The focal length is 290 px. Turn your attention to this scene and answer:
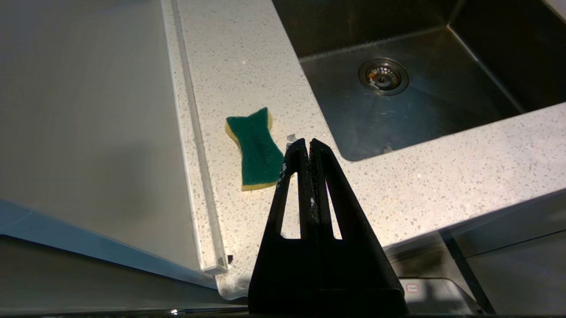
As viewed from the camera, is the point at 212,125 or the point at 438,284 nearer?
the point at 212,125

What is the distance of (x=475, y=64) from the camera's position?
0.72 metres

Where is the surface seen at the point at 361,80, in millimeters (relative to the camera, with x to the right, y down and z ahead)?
(190, -202, 705)

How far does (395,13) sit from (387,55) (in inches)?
3.84

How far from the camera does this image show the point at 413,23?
746mm

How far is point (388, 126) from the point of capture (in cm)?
64.2

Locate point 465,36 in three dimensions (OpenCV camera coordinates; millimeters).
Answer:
(479, -332, 756)

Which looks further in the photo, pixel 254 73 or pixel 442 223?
pixel 254 73

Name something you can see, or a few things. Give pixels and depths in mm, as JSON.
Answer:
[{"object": "green-and-yellow sponge", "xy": [254, 148], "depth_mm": 372}]

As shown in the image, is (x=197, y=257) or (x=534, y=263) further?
(x=534, y=263)

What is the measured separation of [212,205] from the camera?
338 millimetres

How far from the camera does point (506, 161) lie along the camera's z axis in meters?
0.34

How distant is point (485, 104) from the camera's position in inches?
26.19

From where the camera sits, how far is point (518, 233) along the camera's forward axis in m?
0.79

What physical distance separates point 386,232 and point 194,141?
24.5cm

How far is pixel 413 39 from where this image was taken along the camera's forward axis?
766 millimetres

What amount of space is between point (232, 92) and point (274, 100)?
0.213ft

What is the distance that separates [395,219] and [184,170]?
243 mm
